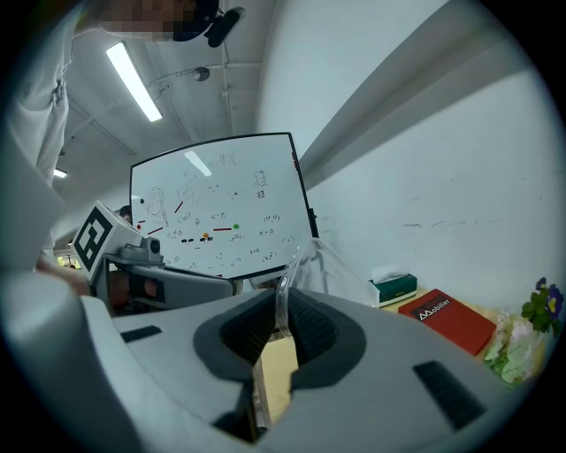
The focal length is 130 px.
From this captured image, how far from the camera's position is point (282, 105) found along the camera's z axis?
852 millimetres

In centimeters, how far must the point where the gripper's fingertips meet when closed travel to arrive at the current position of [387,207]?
58.2

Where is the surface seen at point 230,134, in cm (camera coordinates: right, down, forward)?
(-112.6, -192.9, 246.0)

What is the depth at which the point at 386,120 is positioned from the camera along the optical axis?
13.89 inches

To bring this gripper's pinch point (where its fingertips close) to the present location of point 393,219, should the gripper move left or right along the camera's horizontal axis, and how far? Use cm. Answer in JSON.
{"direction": "right", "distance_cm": 45.8}

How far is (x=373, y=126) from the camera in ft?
1.359

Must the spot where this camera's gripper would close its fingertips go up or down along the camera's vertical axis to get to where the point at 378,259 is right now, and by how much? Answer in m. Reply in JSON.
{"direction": "down", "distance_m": 0.120}

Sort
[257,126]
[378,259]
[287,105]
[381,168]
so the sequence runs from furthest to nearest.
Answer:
[257,126], [287,105], [378,259], [381,168]

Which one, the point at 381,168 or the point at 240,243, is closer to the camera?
the point at 381,168

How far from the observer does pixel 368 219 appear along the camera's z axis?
1.902 ft

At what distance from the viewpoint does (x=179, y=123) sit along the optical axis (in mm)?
1645

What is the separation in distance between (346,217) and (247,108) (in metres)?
2.336

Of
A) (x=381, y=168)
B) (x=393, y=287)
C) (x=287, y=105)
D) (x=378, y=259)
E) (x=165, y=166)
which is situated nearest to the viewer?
(x=393, y=287)

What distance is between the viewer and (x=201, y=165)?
2.289 feet

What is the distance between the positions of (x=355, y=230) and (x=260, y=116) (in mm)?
1899

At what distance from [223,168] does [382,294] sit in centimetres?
95.6

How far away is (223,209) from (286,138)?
0.626 meters

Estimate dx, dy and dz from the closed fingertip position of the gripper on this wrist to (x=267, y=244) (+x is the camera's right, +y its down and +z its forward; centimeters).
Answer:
(-7.9, 6.6, 65.1)

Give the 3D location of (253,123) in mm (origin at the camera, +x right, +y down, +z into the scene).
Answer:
(-545, -1887, 2120)

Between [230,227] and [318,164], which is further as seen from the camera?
[318,164]

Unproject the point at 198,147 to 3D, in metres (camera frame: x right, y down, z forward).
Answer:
(-0.534, -0.489, 0.696)

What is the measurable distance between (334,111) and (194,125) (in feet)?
9.031

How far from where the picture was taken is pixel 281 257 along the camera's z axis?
0.769 m

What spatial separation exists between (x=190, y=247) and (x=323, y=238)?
0.925 m

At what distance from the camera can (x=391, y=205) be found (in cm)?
44.7

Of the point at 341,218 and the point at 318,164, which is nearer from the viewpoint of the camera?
the point at 341,218

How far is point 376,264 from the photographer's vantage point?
0.564 metres
